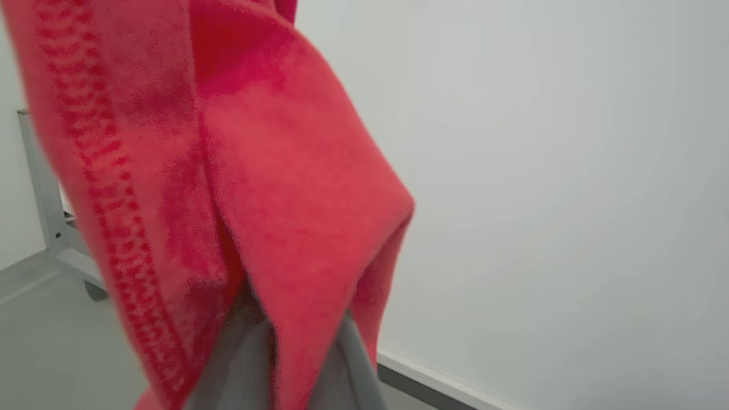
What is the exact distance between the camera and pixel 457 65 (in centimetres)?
56.0

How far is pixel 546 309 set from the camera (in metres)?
0.627

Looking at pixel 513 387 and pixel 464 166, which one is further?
pixel 513 387

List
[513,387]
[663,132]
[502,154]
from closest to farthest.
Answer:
[663,132]
[502,154]
[513,387]

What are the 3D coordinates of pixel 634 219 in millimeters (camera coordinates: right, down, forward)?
(307, 17, 539)

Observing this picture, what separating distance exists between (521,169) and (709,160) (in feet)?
0.596

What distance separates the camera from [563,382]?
0.655m

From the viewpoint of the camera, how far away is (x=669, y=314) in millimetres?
560

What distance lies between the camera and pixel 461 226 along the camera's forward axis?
0.636 meters

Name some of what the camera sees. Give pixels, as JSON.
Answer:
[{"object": "clothing", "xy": [262, 150]}]

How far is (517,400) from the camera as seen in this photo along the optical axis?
27.44 inches

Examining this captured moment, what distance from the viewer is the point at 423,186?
0.638m

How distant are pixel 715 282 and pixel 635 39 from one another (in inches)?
11.19

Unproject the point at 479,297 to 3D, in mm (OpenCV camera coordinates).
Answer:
(167, 136, 664)

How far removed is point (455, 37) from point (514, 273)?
325mm

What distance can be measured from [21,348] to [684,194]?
1.064 m

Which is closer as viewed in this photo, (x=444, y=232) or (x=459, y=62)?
(x=459, y=62)

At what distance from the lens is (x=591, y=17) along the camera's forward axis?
486mm
